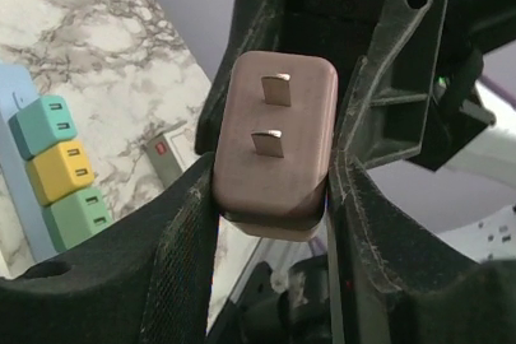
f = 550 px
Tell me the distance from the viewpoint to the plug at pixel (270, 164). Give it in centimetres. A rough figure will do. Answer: 13 centimetres.
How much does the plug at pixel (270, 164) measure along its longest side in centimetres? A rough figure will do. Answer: I'd guess 5 centimetres.
